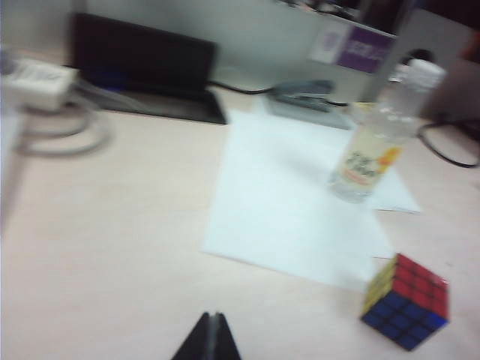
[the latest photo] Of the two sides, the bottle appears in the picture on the right.
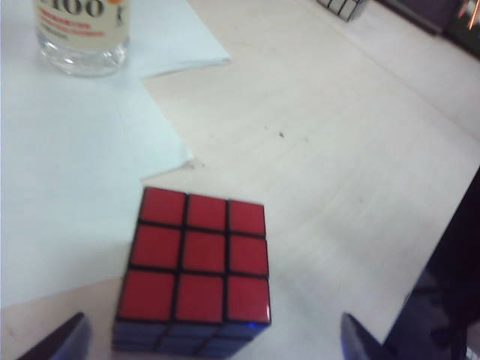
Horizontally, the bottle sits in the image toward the left.
